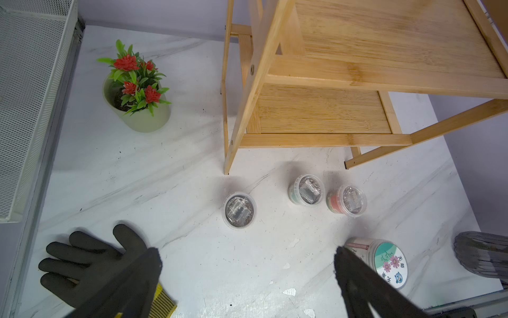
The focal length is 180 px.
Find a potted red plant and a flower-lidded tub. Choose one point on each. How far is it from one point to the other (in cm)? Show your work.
Potted red plant: pixel (133, 92), depth ≈ 31.7 cm
Flower-lidded tub: pixel (380, 253), depth ≈ 35.8 cm
Gap across the image ≈ 55.0 cm
Depth gap = 35.8 − 31.7 = 4.1 cm
Straight-line distance = √(gap across the image² + depth gap²) = √(55.0² + 4.1²) = 55.2 cm
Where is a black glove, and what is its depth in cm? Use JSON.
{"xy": [90, 262], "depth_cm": 31.4}
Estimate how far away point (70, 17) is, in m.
0.26
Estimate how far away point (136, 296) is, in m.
0.08
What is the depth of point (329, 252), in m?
0.42
